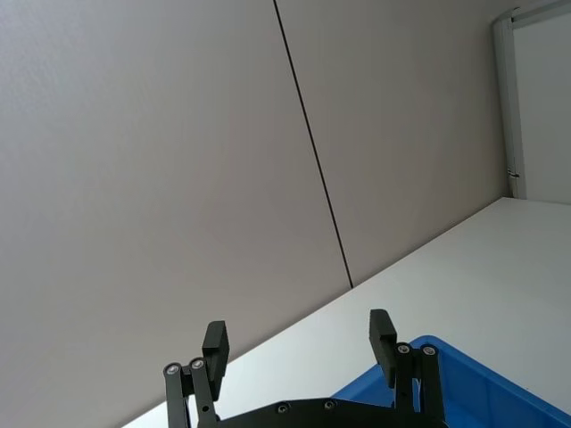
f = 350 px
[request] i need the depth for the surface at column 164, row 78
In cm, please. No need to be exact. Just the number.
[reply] 43
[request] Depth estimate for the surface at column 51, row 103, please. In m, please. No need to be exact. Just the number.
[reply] 0.38
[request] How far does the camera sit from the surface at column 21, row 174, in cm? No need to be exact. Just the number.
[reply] 37
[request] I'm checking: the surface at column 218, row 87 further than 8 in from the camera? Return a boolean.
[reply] True
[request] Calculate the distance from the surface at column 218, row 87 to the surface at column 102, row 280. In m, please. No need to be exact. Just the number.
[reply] 0.28
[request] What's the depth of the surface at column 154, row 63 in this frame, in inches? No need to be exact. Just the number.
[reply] 16
